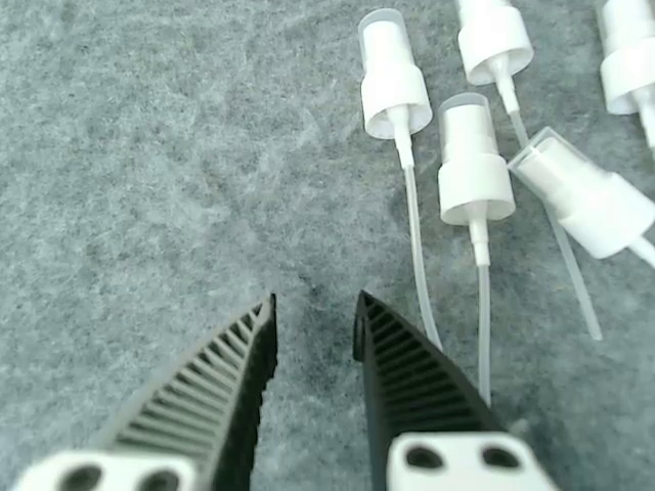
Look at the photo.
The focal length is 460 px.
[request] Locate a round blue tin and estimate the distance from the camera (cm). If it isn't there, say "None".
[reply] None
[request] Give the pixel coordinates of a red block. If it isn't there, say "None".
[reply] None
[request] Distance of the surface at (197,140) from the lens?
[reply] The surface at (197,140) sits 16.3 cm from the camera.
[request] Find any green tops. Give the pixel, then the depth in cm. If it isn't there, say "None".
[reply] None
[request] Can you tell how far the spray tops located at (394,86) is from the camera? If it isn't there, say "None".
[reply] From the viewpoint of this photo, the spray tops located at (394,86) is 14.9 cm away.
